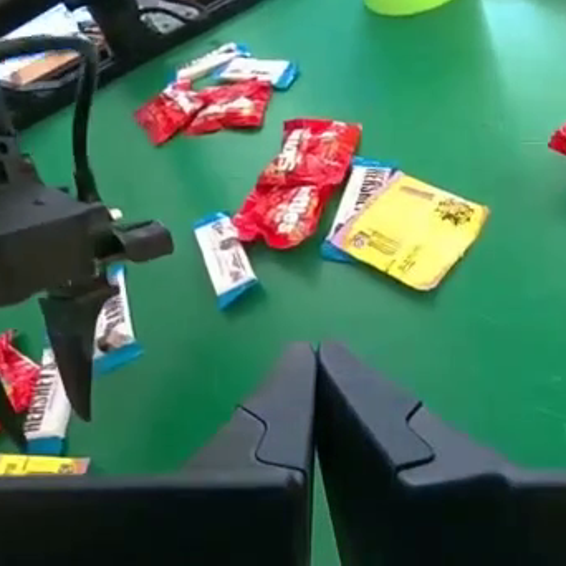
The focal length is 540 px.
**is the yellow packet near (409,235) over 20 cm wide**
no

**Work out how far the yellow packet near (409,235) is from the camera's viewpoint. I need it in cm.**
34.8 cm from the camera.

